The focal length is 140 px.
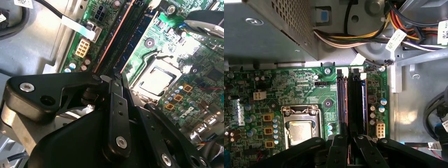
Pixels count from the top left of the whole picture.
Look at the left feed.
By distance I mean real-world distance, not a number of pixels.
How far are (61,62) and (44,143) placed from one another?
0.469 ft

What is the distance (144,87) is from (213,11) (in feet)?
0.362

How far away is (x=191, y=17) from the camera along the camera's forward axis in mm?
119

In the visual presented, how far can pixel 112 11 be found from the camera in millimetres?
141

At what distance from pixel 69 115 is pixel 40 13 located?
14.7cm

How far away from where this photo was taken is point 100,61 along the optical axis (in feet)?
0.518

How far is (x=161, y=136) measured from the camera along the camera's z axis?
0.260 ft

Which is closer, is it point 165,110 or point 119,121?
point 119,121

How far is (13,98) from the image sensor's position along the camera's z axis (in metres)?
0.064

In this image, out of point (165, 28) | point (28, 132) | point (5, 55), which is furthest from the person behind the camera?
point (5, 55)

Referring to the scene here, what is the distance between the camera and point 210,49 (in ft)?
0.555

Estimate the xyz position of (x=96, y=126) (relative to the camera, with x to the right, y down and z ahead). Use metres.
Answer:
(-0.008, 0.023, 0.074)

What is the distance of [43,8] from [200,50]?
19.3 cm

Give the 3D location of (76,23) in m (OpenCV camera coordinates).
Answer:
(-0.034, -0.059, 0.134)

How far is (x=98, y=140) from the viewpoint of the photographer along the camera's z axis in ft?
0.220

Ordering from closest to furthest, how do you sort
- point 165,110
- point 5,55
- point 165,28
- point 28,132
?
point 28,132, point 165,28, point 5,55, point 165,110

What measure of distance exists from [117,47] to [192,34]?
8.7 centimetres

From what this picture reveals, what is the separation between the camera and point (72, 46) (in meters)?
0.162

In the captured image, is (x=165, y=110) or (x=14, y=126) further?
(x=165, y=110)

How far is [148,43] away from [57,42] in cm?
11.3

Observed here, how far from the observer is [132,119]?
9.8cm

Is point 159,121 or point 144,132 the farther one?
point 159,121

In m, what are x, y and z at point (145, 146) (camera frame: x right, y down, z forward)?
(0.018, 0.033, 0.073)
